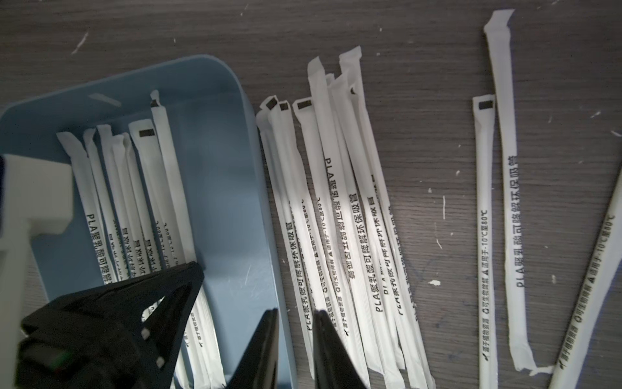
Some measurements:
For a student exercise: find the displacement, in the gripper frame, from the fingertips to the shallow blue-grey plastic tray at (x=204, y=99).
1. left: 3.0 inches, then down: 2.9 inches, then forward: 4.6 inches 2. left: 3.0 inches, then up: 2.9 inches, then forward: 4.6 inches 3. right: 3.0 inches, then down: 2.9 inches, then forward: 4.6 inches 4. right: 3.0 inches, then up: 2.9 inches, then forward: 4.6 inches
Answer: 2
